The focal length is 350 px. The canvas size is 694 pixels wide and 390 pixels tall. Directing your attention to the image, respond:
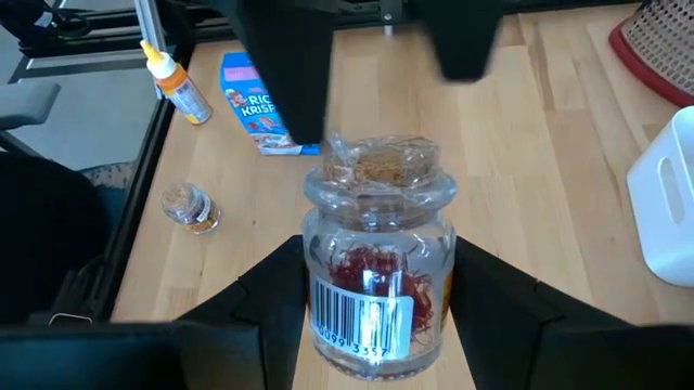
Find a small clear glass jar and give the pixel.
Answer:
[373,275]

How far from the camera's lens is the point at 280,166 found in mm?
419

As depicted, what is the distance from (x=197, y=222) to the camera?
1.223 ft

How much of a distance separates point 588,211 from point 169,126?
0.508 meters

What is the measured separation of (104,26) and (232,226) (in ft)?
1.473

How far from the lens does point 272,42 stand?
116 mm

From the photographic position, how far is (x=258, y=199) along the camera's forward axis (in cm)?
40.3

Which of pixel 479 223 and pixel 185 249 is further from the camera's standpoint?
pixel 185 249

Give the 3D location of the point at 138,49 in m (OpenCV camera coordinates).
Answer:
(-0.335, -0.232, 0.566)

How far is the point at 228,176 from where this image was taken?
423mm

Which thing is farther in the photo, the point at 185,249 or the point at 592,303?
the point at 185,249

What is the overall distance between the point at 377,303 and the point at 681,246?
31.6 centimetres

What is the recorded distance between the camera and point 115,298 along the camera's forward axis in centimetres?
37.9

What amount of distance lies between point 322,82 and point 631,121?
41.0 centimetres

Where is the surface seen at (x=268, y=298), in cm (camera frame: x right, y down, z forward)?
(-1.5, 2.0, 6.7)

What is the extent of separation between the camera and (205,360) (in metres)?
0.042

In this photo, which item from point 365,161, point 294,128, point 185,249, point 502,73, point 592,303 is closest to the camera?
point 365,161

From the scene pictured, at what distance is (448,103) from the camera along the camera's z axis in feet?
1.392
